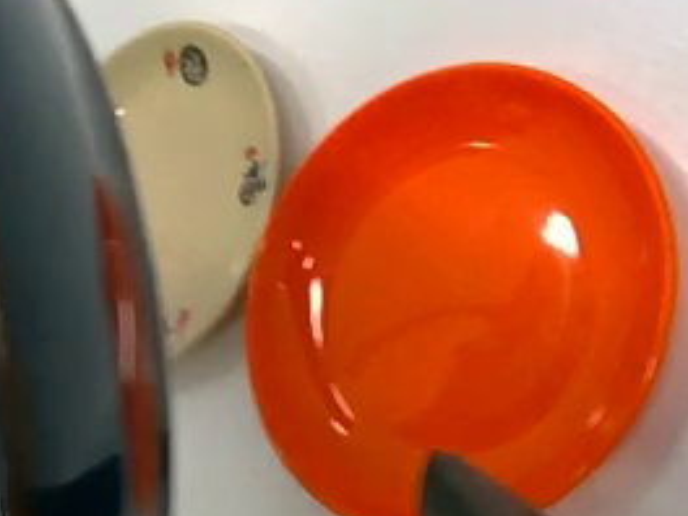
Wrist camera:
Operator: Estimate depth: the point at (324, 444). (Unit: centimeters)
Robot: I'd say 34.2 centimeters.
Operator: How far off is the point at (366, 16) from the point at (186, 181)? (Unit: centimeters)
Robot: roughly 9.9 centimeters
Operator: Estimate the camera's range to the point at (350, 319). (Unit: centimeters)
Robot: Depth: 35.3 centimeters.
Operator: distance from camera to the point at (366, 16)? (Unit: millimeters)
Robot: 390 millimeters from the camera.
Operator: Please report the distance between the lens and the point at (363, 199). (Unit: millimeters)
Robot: 360 millimeters, roughly.
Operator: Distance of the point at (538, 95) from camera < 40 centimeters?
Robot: Yes.
